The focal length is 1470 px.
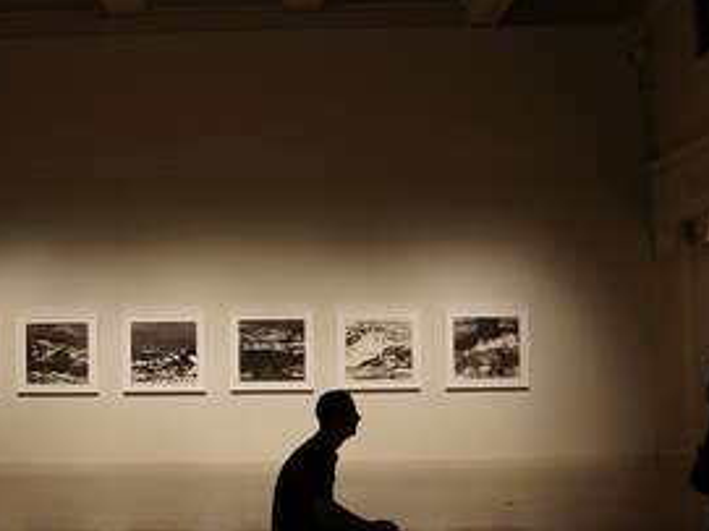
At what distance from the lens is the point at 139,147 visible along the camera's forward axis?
28.7 metres

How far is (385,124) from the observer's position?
29.1 m

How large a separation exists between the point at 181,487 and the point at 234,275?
7.75 metres

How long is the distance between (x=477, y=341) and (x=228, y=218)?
5.36 metres

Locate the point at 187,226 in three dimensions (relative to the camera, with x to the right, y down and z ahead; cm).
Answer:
(-328, -77, 2861)

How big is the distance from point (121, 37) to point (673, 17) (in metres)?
10.4

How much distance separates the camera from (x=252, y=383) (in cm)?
2832

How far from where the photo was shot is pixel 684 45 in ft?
88.7

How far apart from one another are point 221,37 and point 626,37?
7.90 m

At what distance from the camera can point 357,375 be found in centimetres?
2851

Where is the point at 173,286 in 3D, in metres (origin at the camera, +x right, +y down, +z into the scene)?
(-3.53, 0.41, 28.55)

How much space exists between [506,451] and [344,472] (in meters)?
4.80

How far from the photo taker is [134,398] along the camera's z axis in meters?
28.2

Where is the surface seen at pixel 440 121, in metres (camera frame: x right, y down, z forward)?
(1.67, -2.82, 29.17)

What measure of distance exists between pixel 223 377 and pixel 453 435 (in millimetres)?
4549

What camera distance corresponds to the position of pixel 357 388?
28.4 m

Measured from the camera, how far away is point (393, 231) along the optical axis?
28943mm

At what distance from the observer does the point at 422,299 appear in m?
28.8
